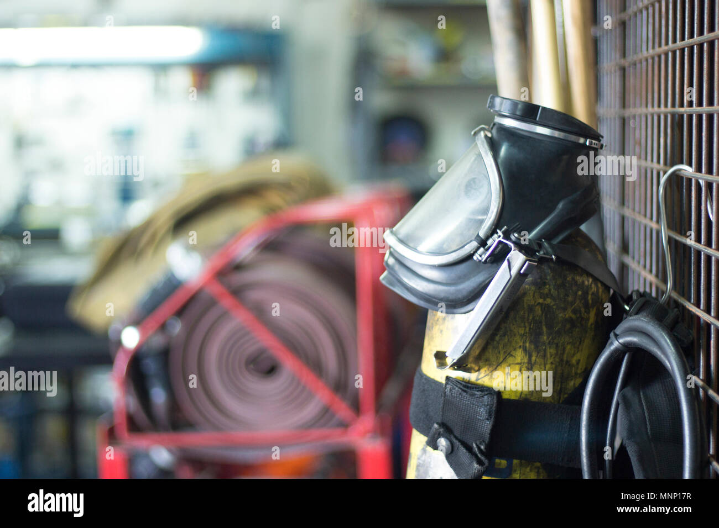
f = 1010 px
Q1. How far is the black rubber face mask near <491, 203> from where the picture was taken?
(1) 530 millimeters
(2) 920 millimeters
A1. 2

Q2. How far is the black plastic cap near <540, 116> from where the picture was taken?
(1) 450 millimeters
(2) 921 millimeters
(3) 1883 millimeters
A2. 2

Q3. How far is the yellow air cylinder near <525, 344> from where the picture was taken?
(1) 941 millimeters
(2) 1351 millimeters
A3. 1

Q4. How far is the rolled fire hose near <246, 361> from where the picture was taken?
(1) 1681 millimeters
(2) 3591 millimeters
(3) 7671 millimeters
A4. 1

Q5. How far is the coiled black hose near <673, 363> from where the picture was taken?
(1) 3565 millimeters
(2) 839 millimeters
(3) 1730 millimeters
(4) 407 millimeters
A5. 2

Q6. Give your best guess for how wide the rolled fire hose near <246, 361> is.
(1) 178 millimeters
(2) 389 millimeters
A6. 2

